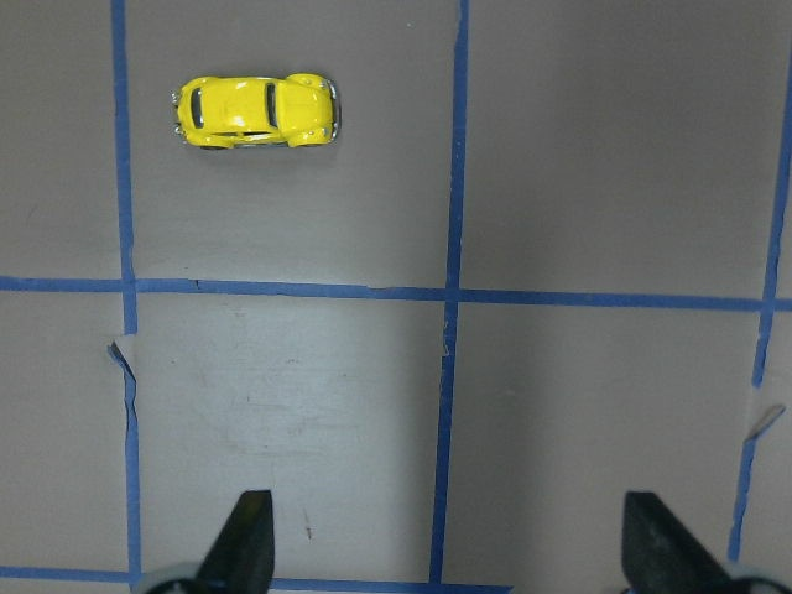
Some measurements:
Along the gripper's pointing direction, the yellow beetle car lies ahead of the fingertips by 24 cm.
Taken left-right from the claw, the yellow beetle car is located 11 cm to the left.
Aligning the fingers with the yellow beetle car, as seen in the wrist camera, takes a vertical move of 16 cm up.
